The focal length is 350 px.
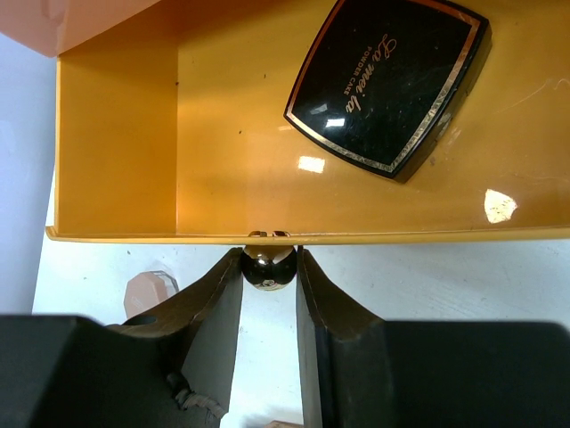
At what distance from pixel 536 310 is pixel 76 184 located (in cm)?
26.3

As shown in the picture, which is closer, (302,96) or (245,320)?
(302,96)

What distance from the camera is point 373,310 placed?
0.25 meters

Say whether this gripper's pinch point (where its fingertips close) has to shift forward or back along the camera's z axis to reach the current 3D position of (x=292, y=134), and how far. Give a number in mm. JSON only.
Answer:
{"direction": "forward", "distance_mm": 31}

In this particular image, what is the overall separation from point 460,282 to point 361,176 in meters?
0.12

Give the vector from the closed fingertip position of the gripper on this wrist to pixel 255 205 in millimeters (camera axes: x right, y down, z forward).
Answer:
(-10, -24, 44)

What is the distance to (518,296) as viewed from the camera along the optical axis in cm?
20.3

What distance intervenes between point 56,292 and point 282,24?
1.841 ft

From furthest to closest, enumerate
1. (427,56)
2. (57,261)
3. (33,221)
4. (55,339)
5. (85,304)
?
(33,221) > (57,261) > (85,304) > (427,56) > (55,339)

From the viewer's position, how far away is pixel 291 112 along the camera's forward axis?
155 mm

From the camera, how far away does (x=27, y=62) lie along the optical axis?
1.726 feet

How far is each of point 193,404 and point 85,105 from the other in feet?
0.57

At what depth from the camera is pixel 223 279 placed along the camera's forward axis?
106 millimetres

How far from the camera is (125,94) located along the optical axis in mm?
203

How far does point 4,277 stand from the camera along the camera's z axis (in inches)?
23.00

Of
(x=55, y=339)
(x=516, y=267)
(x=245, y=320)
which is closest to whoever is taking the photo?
(x=55, y=339)

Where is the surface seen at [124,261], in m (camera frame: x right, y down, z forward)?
(-0.205, 0.054, 0.442)

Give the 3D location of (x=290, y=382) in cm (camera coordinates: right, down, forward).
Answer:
(0.5, 13.8, 29.3)

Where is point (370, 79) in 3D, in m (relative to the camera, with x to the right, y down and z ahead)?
(0.033, -0.054, 0.134)

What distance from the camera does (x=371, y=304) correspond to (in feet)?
0.83

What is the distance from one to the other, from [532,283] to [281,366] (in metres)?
0.20

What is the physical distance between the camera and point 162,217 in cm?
22.0

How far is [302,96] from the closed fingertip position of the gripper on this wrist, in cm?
7.1

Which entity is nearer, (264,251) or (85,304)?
(264,251)

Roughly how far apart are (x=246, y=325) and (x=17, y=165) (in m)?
0.49

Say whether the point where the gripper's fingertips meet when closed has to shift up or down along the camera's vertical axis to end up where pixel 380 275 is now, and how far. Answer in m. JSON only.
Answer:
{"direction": "down", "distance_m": 0.024}

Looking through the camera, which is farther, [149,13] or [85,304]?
[85,304]
